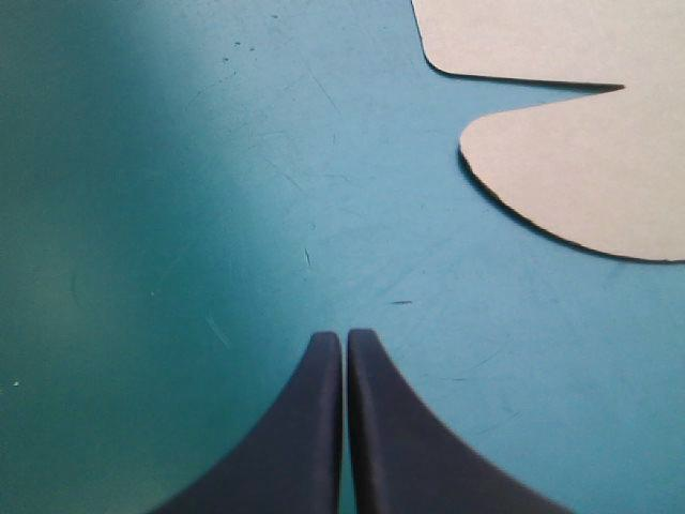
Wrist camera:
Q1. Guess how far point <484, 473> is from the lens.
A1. Around 6.6 centimeters.

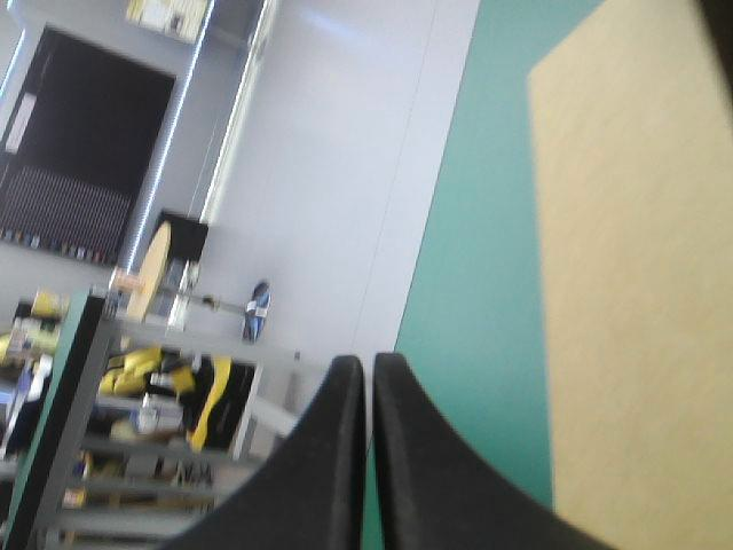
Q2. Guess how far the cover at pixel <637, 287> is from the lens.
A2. Around 32.6 centimeters.

